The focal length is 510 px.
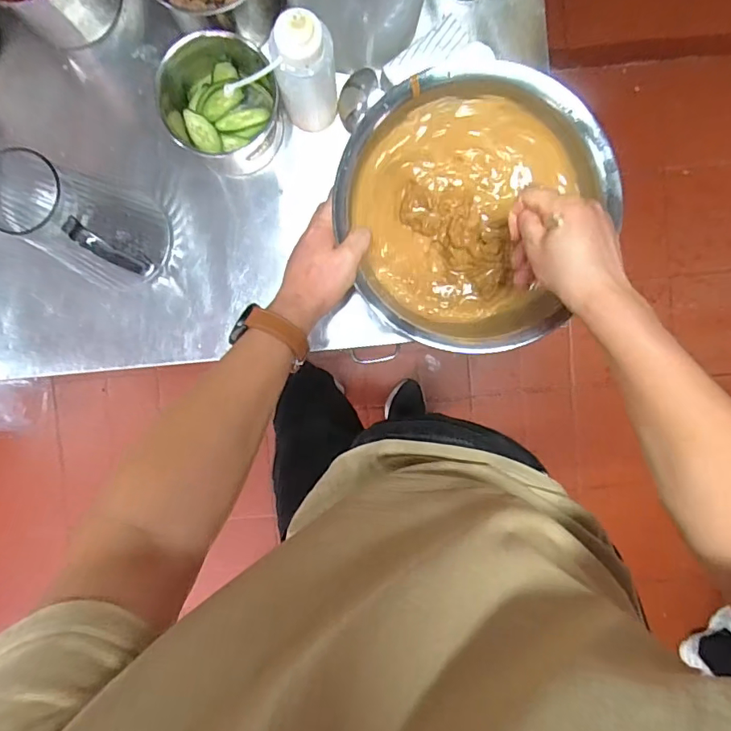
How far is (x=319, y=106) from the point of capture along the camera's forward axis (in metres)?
0.615

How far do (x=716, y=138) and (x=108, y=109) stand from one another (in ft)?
5.211

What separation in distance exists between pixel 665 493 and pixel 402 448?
25.7cm

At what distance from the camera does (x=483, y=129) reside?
0.589m

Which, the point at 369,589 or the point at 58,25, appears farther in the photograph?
the point at 58,25

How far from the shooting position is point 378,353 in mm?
1047

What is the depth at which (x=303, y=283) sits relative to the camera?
19.33 inches

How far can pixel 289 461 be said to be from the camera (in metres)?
0.720

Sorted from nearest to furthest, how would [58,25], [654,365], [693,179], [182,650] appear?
[182,650] < [654,365] < [58,25] < [693,179]

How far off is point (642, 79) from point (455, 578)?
65.76 inches

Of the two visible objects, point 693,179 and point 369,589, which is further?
point 693,179

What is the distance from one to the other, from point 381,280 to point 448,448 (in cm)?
22.3

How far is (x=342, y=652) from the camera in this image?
0.236m

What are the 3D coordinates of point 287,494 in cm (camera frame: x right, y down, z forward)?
(-10.7, 17.6, 68.6)

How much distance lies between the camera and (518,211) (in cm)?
49.6

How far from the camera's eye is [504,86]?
53.2 cm

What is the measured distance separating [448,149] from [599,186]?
174mm

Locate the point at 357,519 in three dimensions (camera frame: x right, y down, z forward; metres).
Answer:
(-0.006, 0.118, 0.384)

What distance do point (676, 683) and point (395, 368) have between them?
49.62 inches

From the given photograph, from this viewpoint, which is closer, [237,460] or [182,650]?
[182,650]

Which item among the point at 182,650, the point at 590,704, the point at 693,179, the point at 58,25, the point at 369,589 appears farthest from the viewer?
the point at 693,179

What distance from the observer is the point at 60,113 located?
0.683m

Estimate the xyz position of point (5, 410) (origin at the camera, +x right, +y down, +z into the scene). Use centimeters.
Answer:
(-75.6, 9.4, 106.3)
